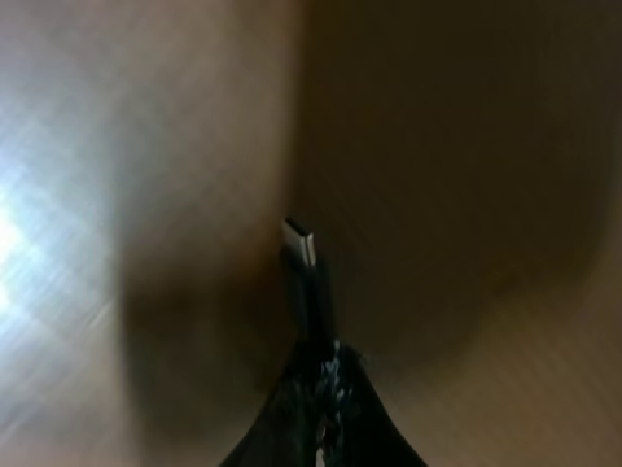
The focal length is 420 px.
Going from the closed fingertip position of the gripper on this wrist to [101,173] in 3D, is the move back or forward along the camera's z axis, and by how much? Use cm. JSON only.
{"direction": "back", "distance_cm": 2.0}

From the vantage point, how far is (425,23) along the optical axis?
0.084 metres

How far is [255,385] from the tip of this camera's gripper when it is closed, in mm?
13

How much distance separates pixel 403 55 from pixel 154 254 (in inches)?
2.50

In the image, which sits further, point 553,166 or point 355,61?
point 553,166

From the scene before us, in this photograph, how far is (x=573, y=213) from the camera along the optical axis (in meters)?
0.110

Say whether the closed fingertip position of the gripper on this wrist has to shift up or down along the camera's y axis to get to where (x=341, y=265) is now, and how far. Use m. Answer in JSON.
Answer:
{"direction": "up", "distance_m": 0.027}

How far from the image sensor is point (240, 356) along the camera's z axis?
9.3cm

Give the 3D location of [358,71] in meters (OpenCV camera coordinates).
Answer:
(0.009, -0.032, 0.083)

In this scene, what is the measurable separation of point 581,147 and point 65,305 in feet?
0.402

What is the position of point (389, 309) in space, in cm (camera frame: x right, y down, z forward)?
(1.9, 1.8, 10.1)

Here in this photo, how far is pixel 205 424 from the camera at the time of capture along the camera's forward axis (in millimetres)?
95

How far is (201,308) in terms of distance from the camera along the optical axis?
3.43 inches

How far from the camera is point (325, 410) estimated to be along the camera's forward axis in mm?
70

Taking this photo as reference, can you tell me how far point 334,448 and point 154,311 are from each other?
45mm

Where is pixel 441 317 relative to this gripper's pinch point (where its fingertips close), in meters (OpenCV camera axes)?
(0.033, -0.013, 0.011)

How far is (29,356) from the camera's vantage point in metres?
0.080

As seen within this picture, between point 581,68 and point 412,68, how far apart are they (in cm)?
4.5

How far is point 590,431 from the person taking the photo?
13.8cm

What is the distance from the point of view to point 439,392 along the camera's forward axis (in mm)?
113

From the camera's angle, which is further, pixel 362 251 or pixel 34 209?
pixel 362 251

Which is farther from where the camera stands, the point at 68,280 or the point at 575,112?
the point at 575,112

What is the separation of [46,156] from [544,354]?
13.3 cm

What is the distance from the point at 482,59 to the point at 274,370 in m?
0.083

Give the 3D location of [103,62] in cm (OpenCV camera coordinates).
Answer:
(-3.5, -2.9, 7.0)
